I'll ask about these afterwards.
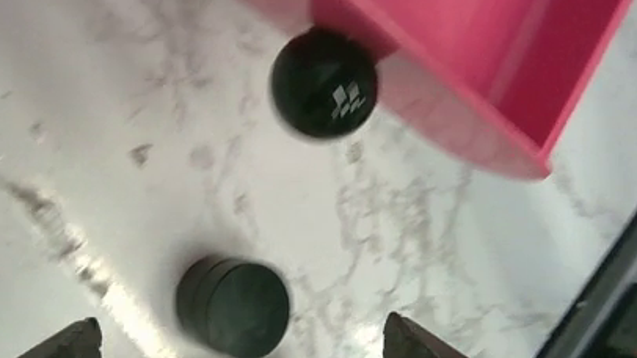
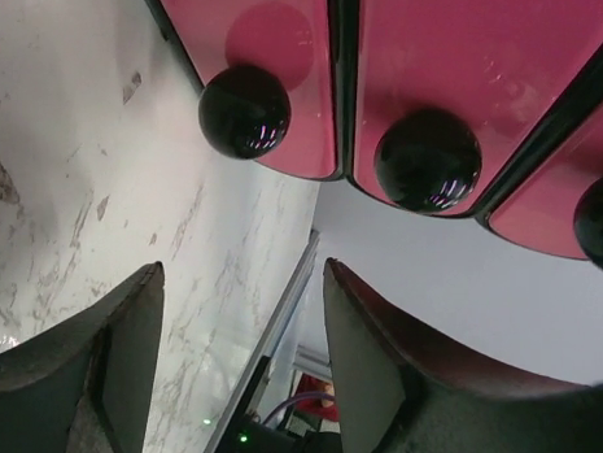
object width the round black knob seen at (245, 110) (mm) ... 30
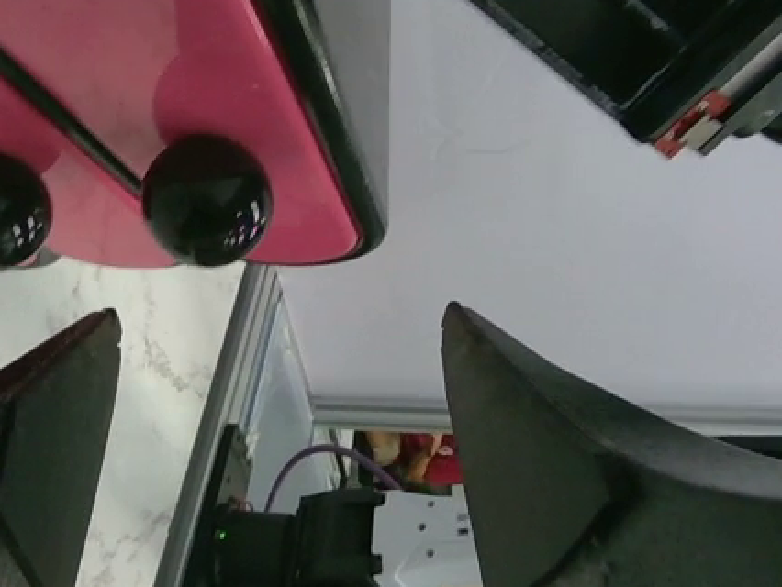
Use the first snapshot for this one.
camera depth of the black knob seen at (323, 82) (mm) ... 161
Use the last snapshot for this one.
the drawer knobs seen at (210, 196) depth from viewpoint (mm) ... 162
